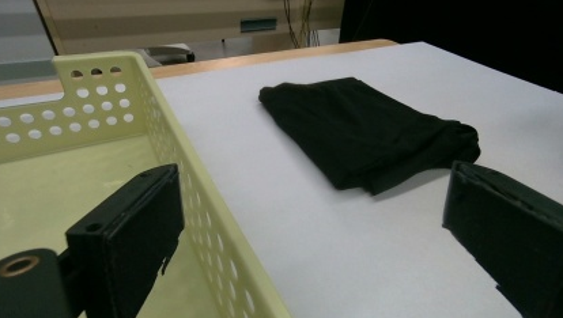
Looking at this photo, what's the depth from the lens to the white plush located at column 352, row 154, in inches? no white plush in this image
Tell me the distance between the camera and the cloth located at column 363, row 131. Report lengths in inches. 12.8 inches
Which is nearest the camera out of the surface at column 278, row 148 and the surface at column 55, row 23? the surface at column 278, row 148
